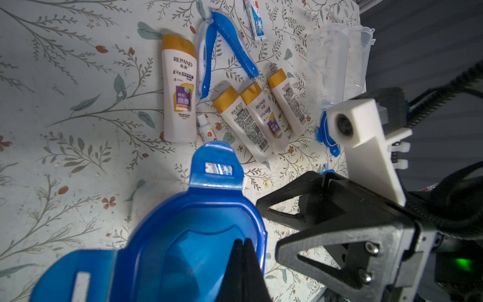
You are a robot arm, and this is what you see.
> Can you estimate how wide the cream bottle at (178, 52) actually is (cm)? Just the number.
3.5
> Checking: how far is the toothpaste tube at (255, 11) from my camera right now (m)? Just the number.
0.282
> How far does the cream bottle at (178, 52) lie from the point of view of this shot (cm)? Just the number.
19.9
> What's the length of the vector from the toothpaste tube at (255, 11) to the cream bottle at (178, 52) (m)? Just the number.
0.168
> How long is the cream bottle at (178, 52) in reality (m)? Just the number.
0.119
